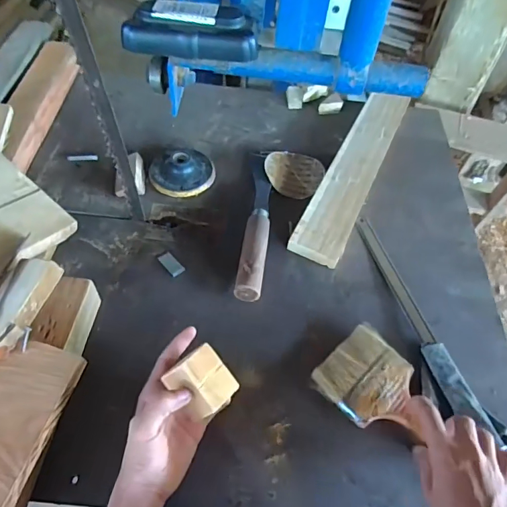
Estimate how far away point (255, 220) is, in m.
0.533
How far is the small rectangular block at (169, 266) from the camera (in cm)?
50.9
